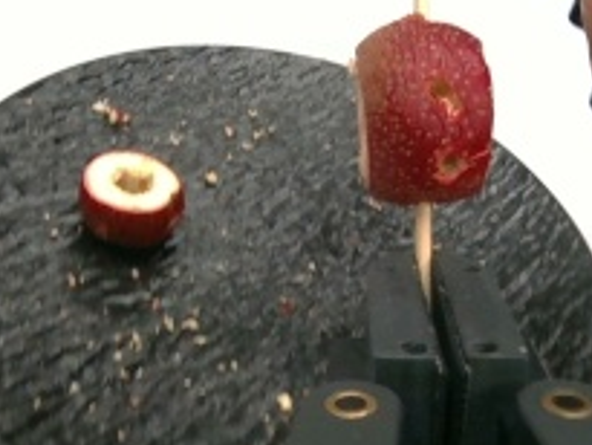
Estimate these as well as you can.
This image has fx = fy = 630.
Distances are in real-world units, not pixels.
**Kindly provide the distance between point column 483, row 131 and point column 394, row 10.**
I'd say 32 centimeters.

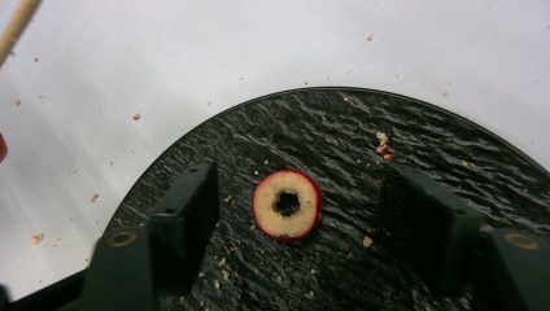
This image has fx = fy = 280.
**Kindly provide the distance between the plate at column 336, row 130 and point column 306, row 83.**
I'd say 4 centimeters.

